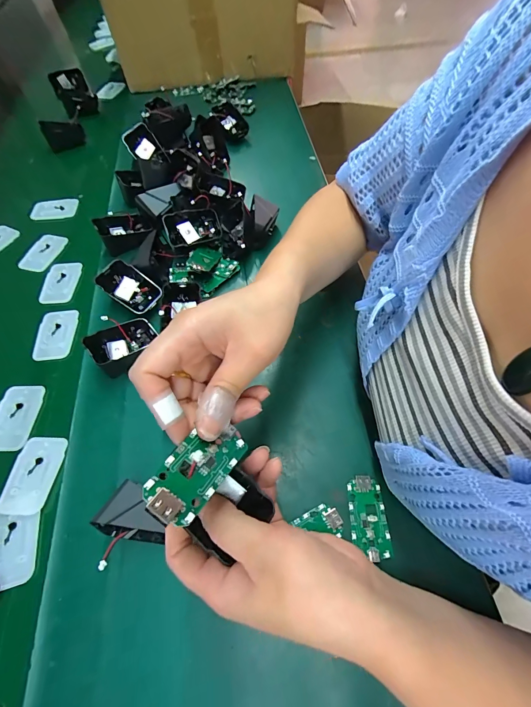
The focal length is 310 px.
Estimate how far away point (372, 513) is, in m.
0.265
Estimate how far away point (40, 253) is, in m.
0.440
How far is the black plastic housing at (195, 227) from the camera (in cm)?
40.8
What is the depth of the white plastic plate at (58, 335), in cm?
37.6
